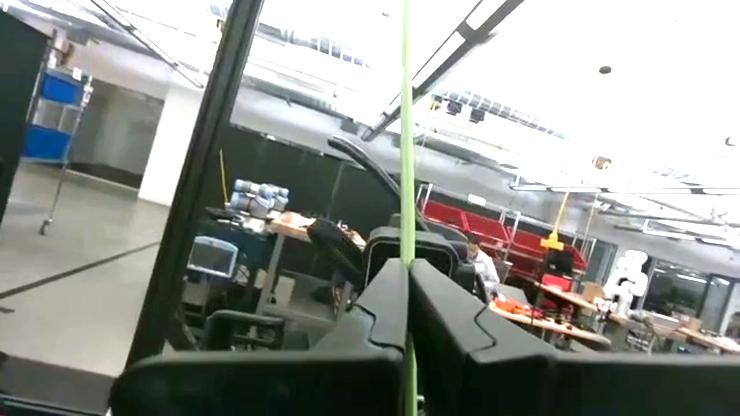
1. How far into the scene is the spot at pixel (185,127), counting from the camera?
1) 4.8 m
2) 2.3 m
1
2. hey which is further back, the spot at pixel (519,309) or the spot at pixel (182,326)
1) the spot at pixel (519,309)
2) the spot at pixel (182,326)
1
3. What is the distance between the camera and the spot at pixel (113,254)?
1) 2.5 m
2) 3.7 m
2
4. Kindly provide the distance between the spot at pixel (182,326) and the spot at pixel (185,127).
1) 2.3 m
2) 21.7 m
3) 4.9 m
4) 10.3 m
3
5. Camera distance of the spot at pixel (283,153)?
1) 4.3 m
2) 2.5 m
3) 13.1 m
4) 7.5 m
1
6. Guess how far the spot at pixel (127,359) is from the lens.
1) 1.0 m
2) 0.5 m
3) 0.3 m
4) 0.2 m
2
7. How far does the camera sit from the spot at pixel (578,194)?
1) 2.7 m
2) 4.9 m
2
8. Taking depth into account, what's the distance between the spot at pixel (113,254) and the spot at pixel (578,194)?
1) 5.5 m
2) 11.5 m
1
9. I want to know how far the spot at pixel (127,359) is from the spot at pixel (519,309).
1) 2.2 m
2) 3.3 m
2
